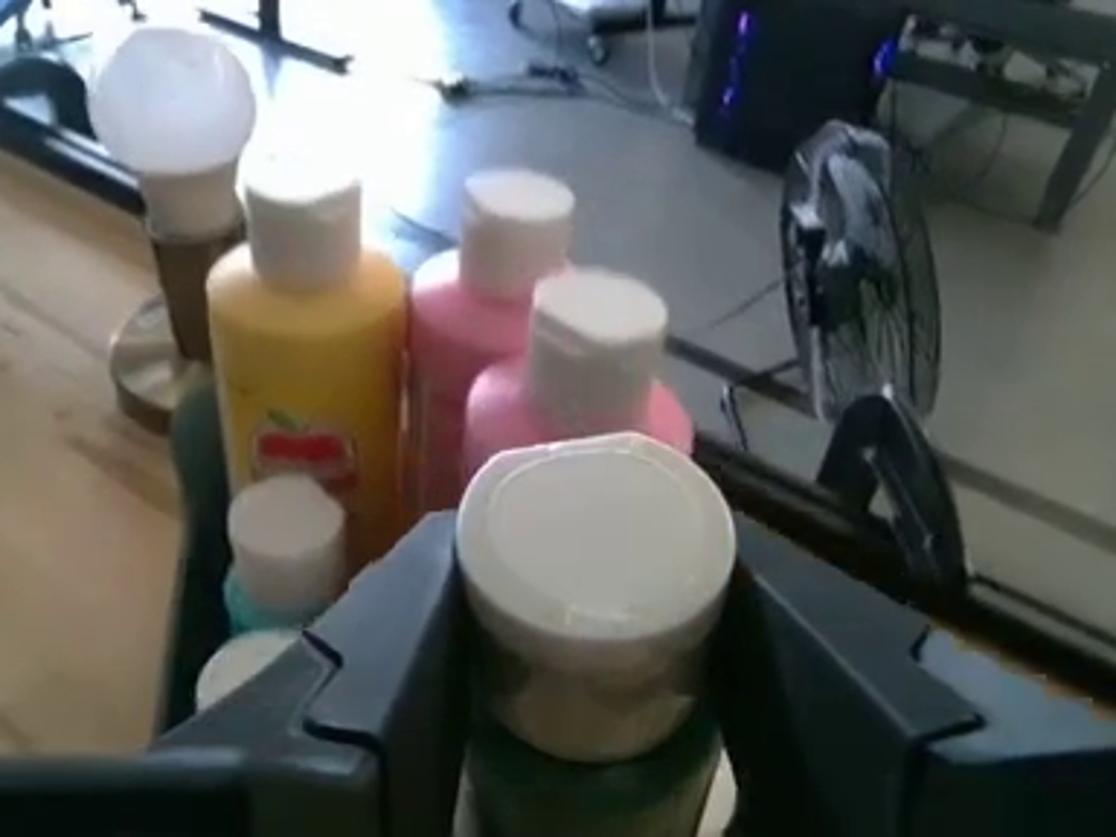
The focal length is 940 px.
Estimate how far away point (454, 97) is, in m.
3.00
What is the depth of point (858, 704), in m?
0.07
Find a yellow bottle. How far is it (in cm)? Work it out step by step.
Pixel: (303, 292)
Opposite edges: (216, 364), (402, 364)
Apparent size = 402 - 216 = 186 px
Actual size: about 4.6 cm
Distance = focal length * actual size / apparent size = 940 * 4.6 / 186 = 23.2 cm
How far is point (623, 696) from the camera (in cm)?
8.9
